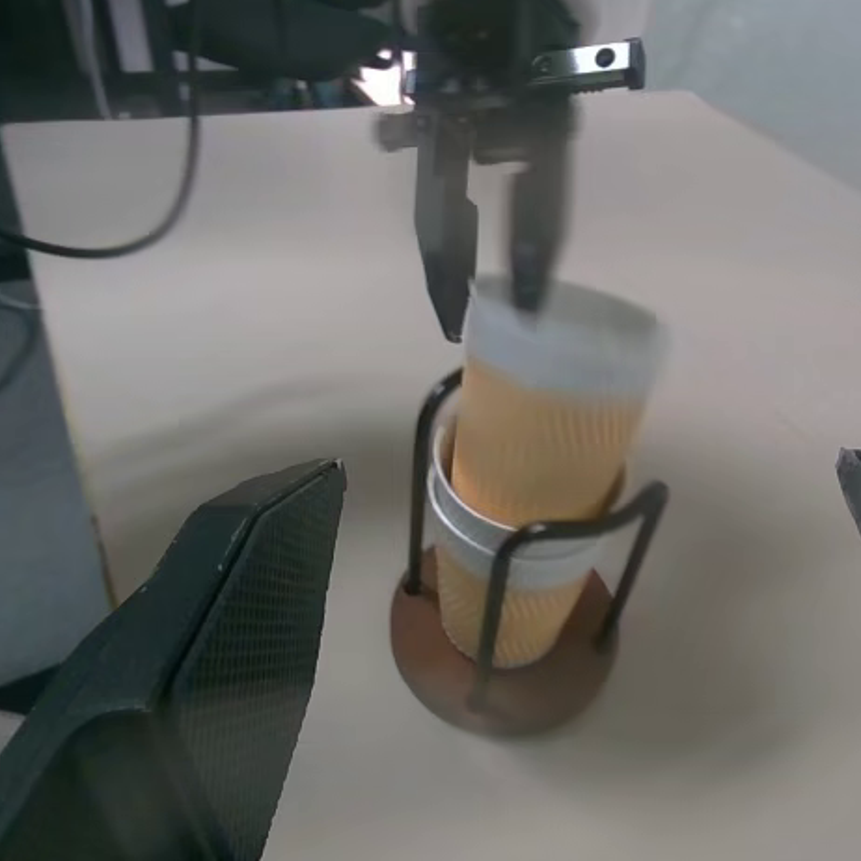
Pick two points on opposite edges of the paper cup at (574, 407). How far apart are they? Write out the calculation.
Actual size ≈ 6.1 cm
Edge pixels: (461, 396), (641, 415)
Size in the image = √((641 − 461)² + (415 − 396)²) = 181 px
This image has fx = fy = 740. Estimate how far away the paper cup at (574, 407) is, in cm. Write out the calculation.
Distance from the camera = focal length × actual size ÷ size in the image = 740 × 6.1 ÷ 181 = 24.9 cm
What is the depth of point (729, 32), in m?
0.982
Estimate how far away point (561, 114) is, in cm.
23.3
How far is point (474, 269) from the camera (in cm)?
27.5
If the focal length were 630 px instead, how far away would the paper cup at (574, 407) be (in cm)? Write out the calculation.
Distance from the camera = focal length × actual size ÷ size in the image = 630 × 6.1 ÷ 181 = 21.2 cm
